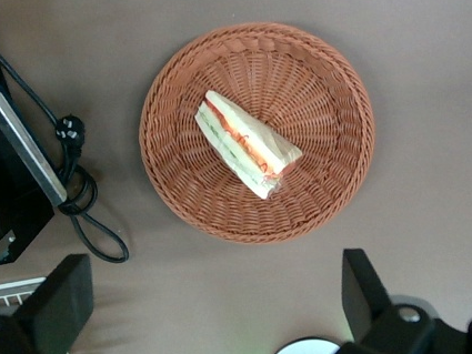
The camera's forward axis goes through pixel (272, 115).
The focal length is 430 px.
**Question:** Could you estimate the x, y, z coordinates of the sandwich relative to the camera? I'd like them in mm, and the axes are x right, y down, z forward.
**Answer:** [-31, 34, 498]

